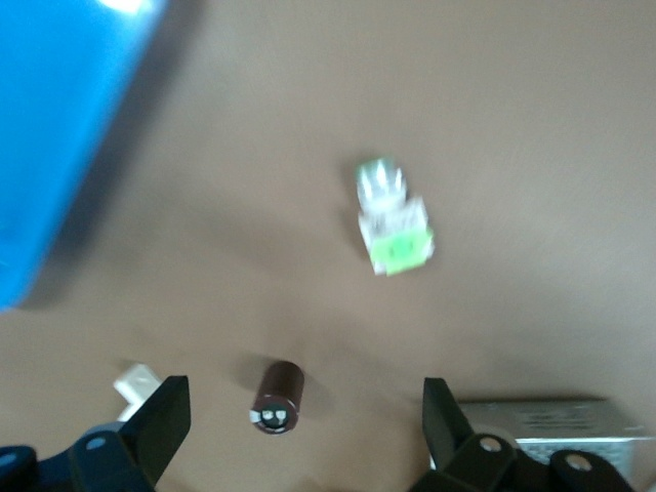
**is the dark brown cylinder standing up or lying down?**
It's lying on its side.

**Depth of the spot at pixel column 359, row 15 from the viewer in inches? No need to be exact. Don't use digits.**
nine inches

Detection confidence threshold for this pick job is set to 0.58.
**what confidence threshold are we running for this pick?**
0.58

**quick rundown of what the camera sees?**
A beige surface with a dark brown cylinder, a small clear and white part with a green patch, a white piece, a silvery box-like item at the lower right and part of a shiny blue object at the upper left, with two black gripper fingers along the bottom edge.

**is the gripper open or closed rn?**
It's open, with the two black fingers spread apart.

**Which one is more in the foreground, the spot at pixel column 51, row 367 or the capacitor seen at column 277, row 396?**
the capacitor seen at column 277, row 396

